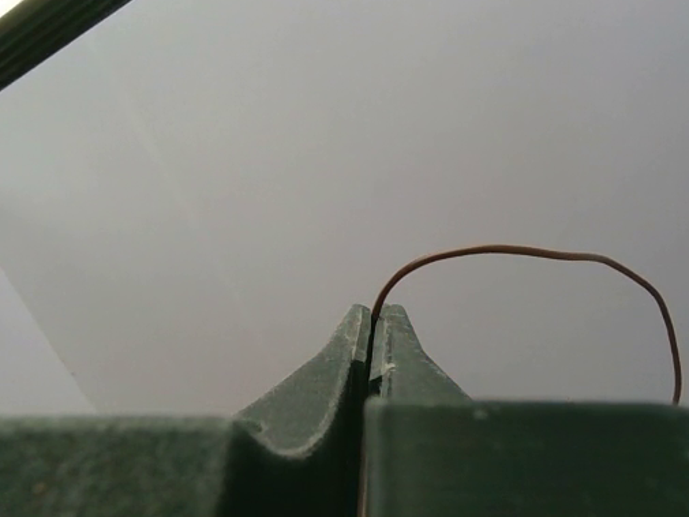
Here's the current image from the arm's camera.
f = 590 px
> Could you tell me how far apart the surface at <71, 298> and the surface at <553, 0> really are?
[A] 0.621 metres
[B] 0.895 metres
B
> I need the actual distance from the surface at <475, 164> to the surface at <397, 146>, not the on-screen one.
[A] 0.048 metres
[B] 0.072 metres
[C] 0.106 metres
[D] 0.033 metres
C
> Report the depth value at the surface at <97, 310>.
[A] 0.217 metres
[B] 1.058 metres
[C] 0.624 metres
[D] 0.368 metres
B
> depth from camera for the surface at <475, 164>
[A] 0.435 metres
[B] 0.759 metres
B
> How far away from the viewer does the surface at <553, 0> sit?
[A] 1.167 metres
[B] 0.657 metres
B
> How far into the scene is the surface at <309, 77>, counting from the camera?
[A] 0.789 metres
[B] 1.428 metres
A
